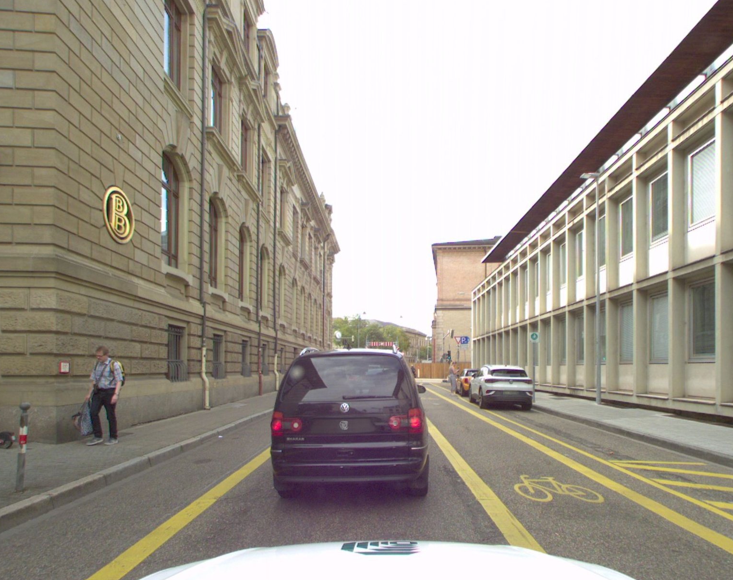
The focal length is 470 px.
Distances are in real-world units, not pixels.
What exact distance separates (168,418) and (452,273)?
184ft

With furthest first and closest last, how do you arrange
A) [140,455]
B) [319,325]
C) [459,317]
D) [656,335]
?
[459,317] → [319,325] → [656,335] → [140,455]

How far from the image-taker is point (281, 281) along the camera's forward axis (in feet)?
98.0

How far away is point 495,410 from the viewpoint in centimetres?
1575

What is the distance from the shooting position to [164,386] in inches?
481

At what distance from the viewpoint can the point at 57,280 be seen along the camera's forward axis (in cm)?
857

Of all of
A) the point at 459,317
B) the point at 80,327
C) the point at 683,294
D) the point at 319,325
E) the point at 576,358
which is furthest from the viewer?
the point at 459,317

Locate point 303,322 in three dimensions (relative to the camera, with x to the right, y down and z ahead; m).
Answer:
(-4.96, 2.67, 36.81)

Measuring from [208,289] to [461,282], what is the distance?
2056 inches

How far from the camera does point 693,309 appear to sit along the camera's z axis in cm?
1308

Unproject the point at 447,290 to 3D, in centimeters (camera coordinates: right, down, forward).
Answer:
(1124, 25, 6515)

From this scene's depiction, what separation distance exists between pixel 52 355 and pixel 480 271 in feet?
199

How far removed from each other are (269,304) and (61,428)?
56.5 feet

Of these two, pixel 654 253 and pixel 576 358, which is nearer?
pixel 654 253

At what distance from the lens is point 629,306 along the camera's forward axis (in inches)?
657

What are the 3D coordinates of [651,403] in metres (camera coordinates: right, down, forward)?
(8.91, 3.49, 14.04)

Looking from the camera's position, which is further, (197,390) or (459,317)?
(459,317)

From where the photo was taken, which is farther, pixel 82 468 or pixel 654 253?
pixel 654 253

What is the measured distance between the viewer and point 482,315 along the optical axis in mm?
40763

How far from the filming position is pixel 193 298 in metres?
15.0

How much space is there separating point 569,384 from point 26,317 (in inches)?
788

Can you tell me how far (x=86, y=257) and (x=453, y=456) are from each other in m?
8.11

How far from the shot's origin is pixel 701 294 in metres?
13.2
